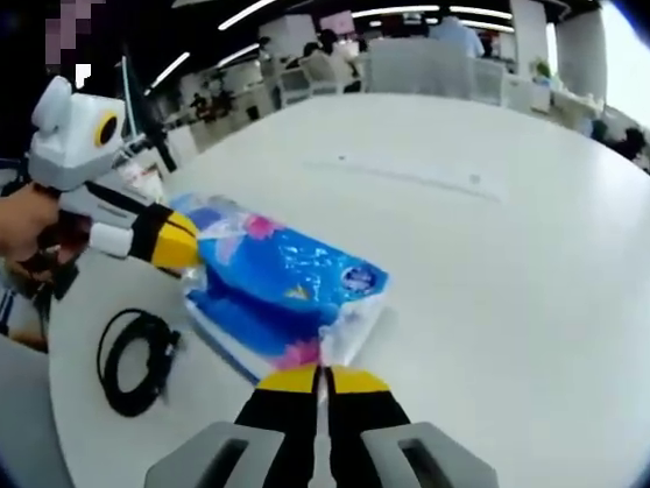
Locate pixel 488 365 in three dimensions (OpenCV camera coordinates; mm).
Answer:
(107, 76, 120)

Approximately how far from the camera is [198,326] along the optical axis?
0.19 meters

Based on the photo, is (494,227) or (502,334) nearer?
(502,334)

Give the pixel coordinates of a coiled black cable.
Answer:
(133, 359)

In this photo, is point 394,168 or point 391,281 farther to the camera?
point 394,168

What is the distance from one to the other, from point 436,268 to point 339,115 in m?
0.53

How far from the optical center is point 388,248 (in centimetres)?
21.3

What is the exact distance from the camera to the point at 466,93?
0.76 m

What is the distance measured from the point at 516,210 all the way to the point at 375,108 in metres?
0.50

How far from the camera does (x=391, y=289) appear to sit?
0.596 feet

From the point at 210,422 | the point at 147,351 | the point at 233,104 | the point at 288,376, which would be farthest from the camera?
the point at 233,104

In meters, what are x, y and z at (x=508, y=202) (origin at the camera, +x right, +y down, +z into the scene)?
(0.213, -0.052, 0.226)

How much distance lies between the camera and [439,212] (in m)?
0.23

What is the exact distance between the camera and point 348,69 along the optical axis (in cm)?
208.5

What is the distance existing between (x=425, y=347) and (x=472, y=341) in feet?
0.11

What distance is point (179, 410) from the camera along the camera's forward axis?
131 mm

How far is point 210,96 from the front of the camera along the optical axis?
426.4cm

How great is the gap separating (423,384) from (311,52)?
9.165 feet
